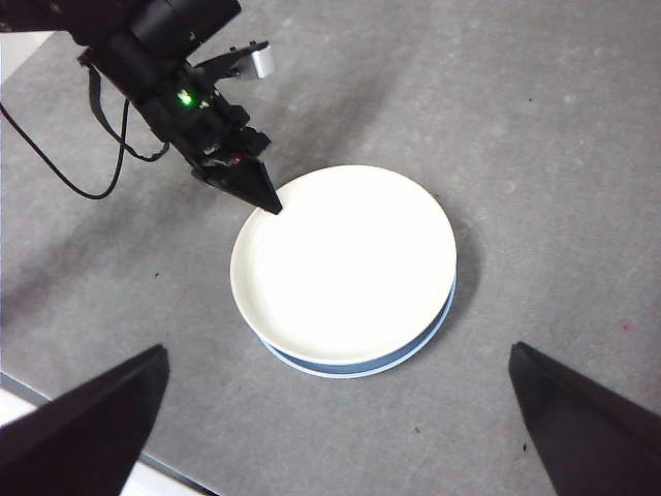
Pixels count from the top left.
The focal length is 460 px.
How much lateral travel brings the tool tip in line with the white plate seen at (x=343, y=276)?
0.4 centimetres to the right

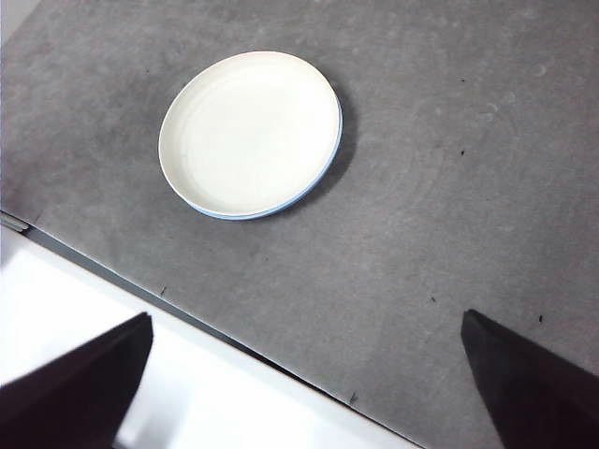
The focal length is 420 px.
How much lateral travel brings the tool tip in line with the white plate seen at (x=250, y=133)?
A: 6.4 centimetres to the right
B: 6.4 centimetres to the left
B

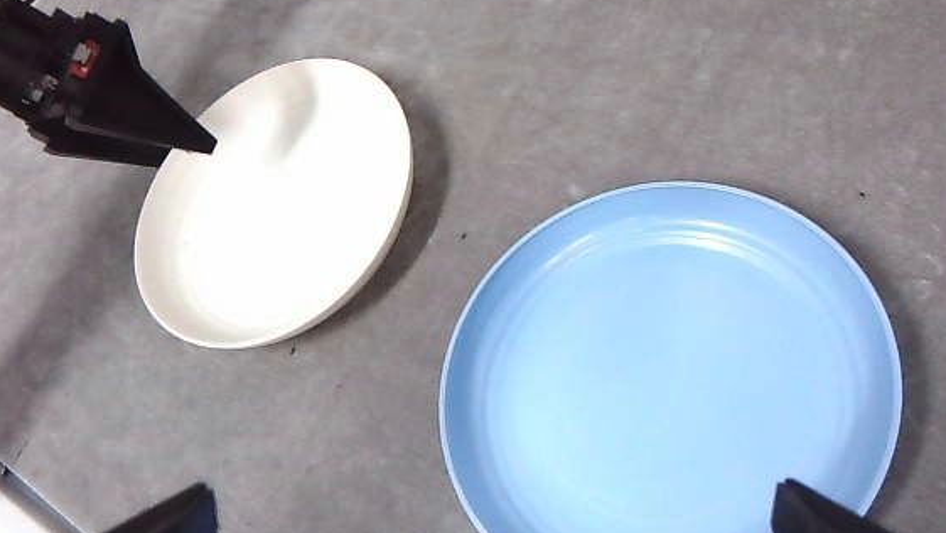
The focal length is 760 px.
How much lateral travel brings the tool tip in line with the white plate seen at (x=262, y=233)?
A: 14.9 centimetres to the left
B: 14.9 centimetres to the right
A

